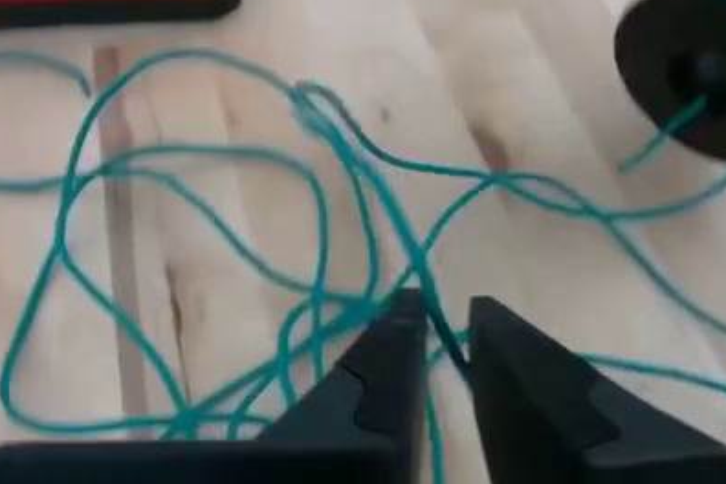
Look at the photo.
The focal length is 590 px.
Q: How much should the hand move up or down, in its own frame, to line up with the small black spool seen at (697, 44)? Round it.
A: up 4 cm
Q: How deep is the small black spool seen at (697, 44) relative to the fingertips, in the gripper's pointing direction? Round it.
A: 8 cm
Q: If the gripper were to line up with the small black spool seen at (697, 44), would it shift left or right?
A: right
